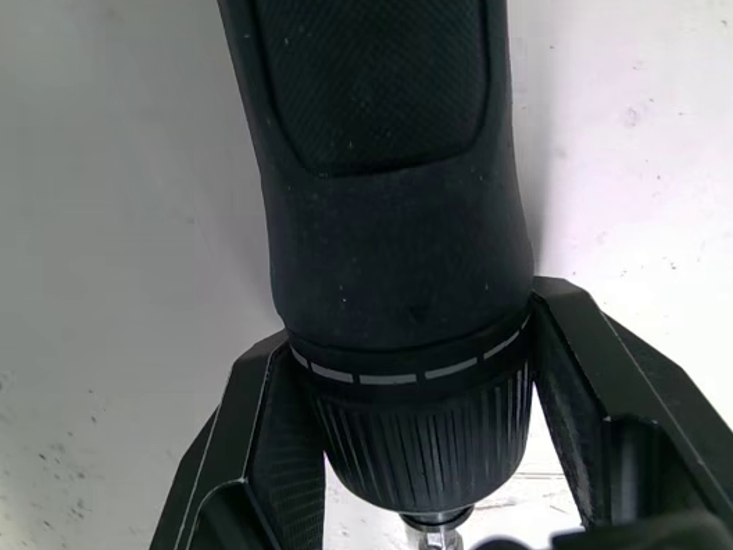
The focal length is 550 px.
Please report the distance between the lens and the spot at (669,2). I need it in millimetres. Return JSON.
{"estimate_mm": 85}

Please report the distance between the lens and the spot at (497,165). I need it in millimetres. Return JSON.
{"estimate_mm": 70}

Please report the distance between the lens and the spot at (175,165). I need it in millimetres. Return JSON.
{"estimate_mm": 92}

Please report the distance between the lens and the spot at (60,472). I need it in millimetres. Return JSON.
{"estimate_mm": 131}

Please report the distance between the lens and the spot at (555,221). I need it in millimetres. Return JSON.
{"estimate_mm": 101}

